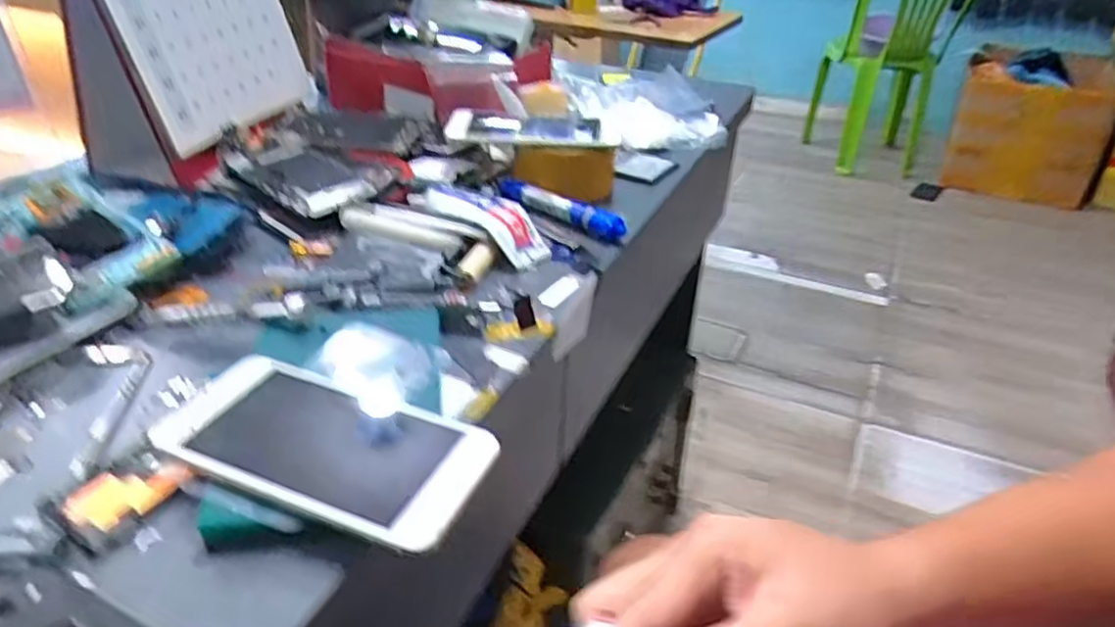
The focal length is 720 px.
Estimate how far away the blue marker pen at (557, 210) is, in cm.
62.2
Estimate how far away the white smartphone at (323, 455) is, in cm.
35.0
